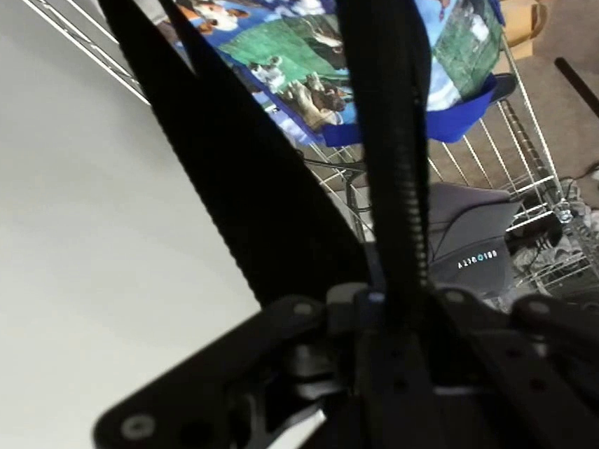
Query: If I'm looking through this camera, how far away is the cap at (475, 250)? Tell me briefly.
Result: 86.2 centimeters.
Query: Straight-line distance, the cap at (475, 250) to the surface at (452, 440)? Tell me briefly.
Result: Straight line: 82.3 centimeters.
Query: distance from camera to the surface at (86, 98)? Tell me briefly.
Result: Depth: 95.8 centimeters.
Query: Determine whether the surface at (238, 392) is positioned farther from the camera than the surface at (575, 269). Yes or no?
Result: no
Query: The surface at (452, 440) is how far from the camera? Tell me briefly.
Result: The depth is 8.4 centimeters.
